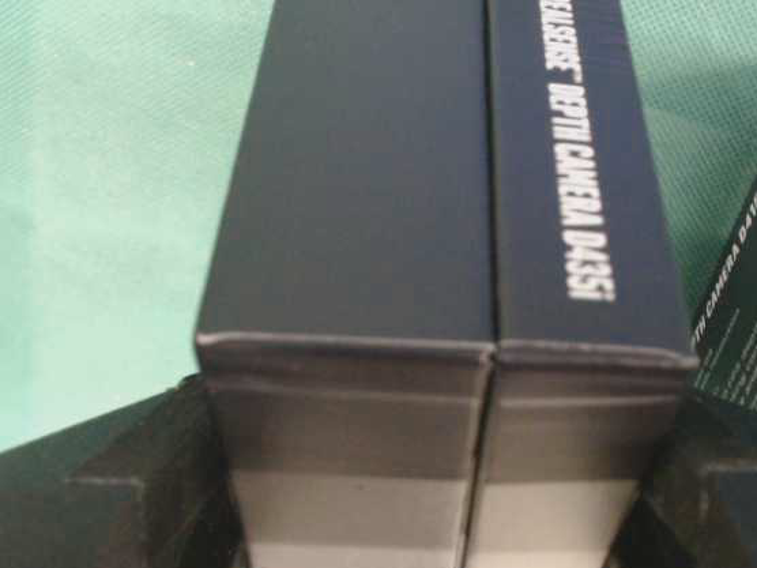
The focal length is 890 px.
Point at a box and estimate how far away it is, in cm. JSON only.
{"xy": [415, 312], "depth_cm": 9.2}
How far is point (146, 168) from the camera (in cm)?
23.3
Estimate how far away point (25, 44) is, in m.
0.223
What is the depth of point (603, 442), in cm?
10.3
